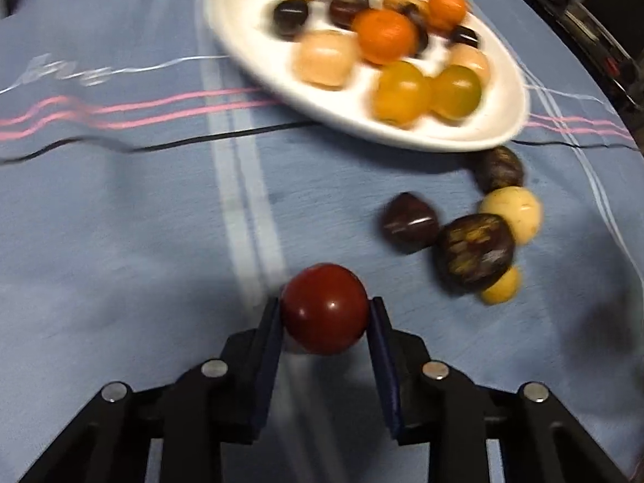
Q1. Does moving the red fruit near (324, 307) a short way to the right in the image take it farther from the loose fruits?
A1. no

Q2. With the photo rotated by one half turn, is the red fruit near (324, 307) to the left or right of the loose fruits?
A2. right

